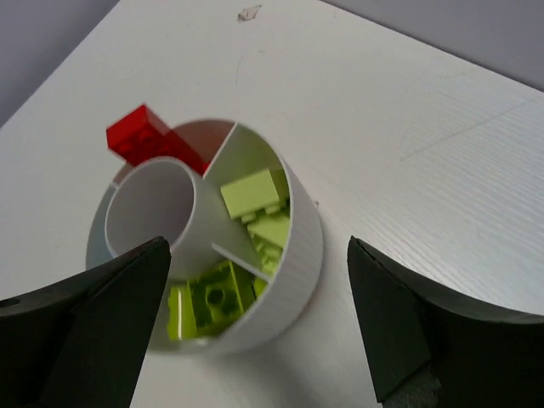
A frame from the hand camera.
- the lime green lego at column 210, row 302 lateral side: left
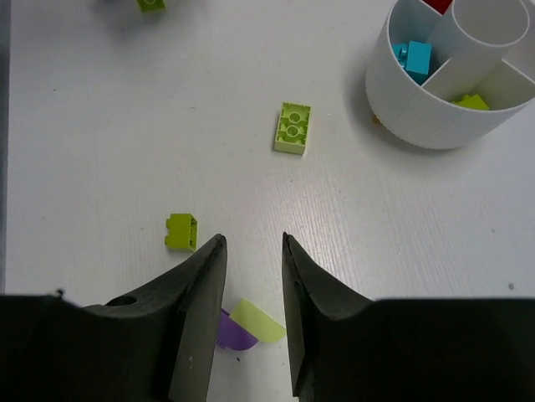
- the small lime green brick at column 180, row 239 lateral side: left
